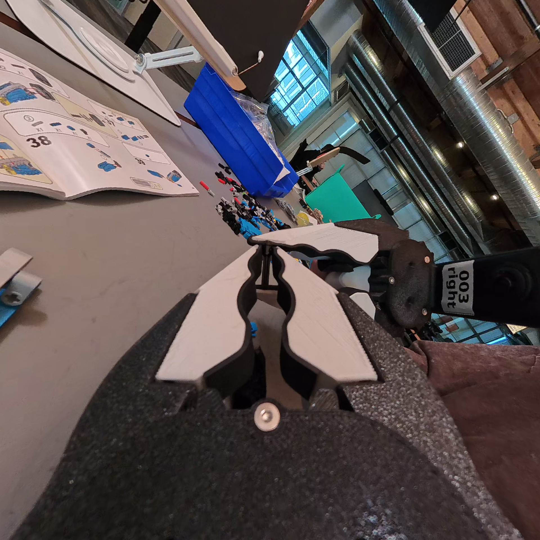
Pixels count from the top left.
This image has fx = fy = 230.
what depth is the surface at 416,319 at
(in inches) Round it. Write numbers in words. Seven inches
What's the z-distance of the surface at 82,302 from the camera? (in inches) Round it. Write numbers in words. Five inches
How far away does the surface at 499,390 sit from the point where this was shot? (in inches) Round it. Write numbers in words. Eleven inches
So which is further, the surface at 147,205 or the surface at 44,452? The surface at 147,205
